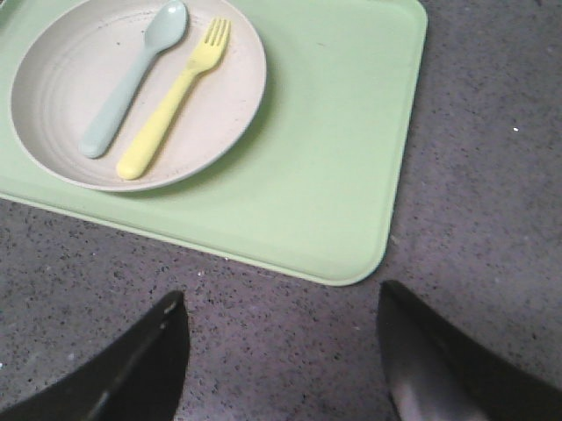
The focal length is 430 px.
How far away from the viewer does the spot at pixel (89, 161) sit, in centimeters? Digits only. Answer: 32.6
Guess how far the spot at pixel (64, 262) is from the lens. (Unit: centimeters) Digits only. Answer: 30.6
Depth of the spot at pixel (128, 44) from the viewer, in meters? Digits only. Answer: 0.379
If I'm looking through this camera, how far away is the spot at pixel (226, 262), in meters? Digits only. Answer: 0.299
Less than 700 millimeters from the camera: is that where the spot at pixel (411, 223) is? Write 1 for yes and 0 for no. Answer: 1
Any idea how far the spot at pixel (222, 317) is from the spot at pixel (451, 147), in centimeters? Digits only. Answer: 20.8
